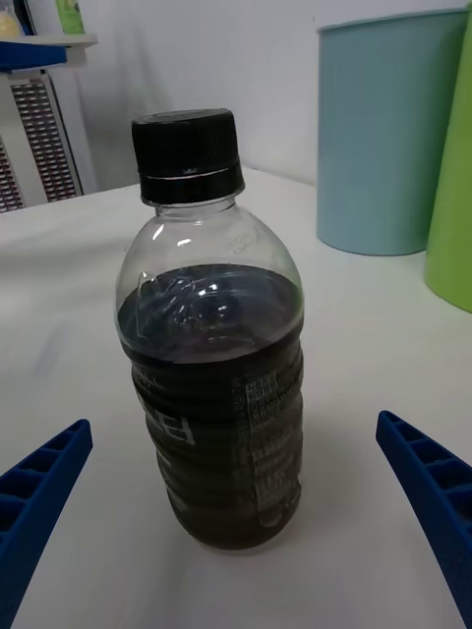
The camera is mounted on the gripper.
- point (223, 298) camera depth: 11.7 centimetres
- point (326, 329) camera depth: 32.6 centimetres
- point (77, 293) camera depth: 42.2 centimetres
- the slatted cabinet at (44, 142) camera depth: 277.9 centimetres
